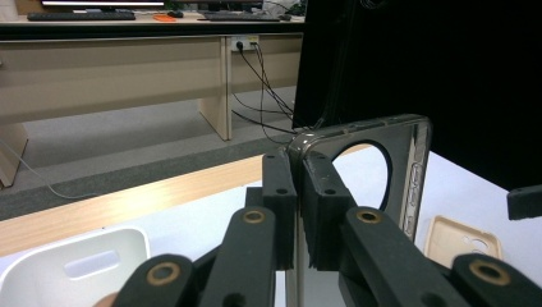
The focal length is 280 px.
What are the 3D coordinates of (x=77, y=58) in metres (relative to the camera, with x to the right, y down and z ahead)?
(-0.910, -0.450, 1.294)

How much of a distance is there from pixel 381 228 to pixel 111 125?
232.7cm

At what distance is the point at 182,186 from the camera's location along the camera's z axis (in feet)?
1.561

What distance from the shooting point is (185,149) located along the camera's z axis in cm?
179.4

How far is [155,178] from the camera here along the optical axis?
5.017 ft

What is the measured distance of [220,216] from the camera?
1.280 ft

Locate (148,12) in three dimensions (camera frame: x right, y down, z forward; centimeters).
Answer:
(-70.3, -81.8, 159.0)

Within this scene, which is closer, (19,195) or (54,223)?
(54,223)

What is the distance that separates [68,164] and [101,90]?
0.549 m

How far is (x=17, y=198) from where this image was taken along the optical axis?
1.354 meters

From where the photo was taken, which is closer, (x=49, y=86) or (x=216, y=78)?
(x=49, y=86)

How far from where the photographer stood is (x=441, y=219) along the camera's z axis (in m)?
0.399

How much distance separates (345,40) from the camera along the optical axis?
52.62 inches

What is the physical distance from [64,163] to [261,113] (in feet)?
4.531

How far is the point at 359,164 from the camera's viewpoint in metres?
0.523

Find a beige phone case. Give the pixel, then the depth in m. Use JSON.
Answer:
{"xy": [458, 237], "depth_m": 0.377}

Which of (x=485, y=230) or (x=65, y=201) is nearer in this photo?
(x=485, y=230)

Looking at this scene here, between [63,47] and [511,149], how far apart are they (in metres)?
1.811
